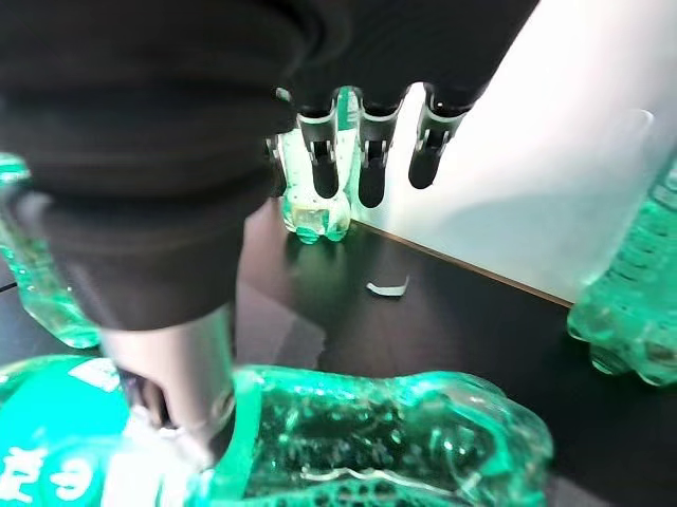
[INFO] the surface at (x=398, y=354) distance from lens: 9 inches
[INFO] the surface at (x=480, y=209) distance from lens: 10 inches
[INFO] the surface at (x=654, y=153) distance from lens: 7 inches
